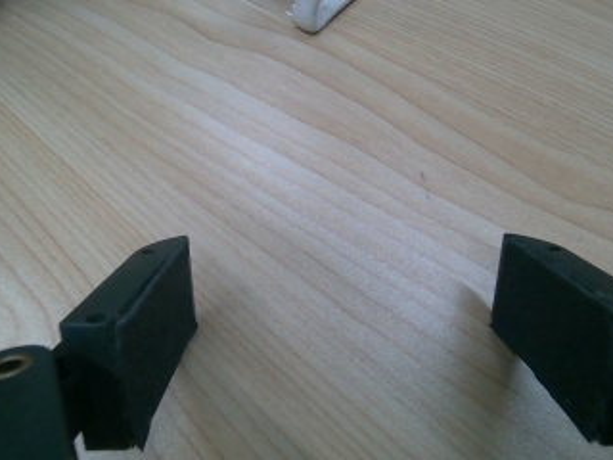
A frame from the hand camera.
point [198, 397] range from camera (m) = 0.096
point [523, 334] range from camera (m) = 0.081
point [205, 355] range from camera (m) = 0.101
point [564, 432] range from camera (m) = 0.093
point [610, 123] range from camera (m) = 0.139
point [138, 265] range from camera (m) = 0.076
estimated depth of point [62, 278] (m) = 0.110
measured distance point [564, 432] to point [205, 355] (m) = 0.084
